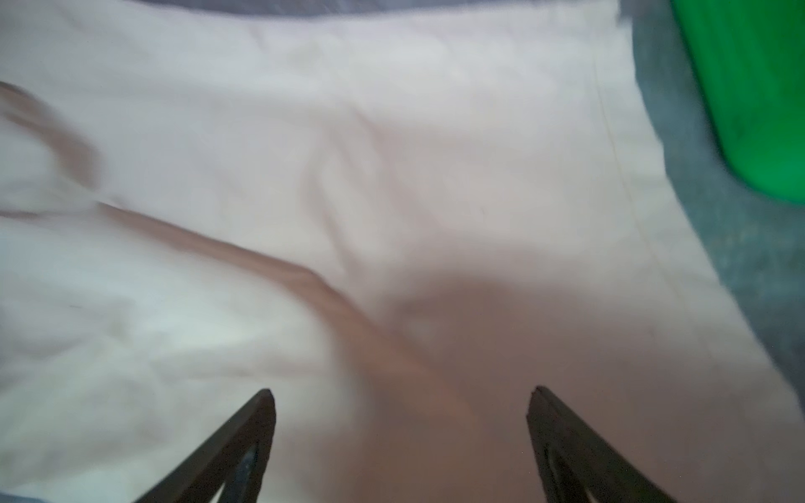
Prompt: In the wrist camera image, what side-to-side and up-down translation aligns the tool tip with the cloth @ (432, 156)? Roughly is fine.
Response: 3 centimeters right, 5 centimeters up.

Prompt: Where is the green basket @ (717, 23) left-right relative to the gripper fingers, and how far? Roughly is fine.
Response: 21 centimeters right.

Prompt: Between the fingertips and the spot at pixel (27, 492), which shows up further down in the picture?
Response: The spot at pixel (27, 492).

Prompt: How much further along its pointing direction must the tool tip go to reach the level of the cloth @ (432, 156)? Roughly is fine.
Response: ~13 centimeters.

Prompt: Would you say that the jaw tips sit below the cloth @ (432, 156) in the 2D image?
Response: Yes.

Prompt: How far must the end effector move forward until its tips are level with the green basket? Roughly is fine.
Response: ~16 centimeters.

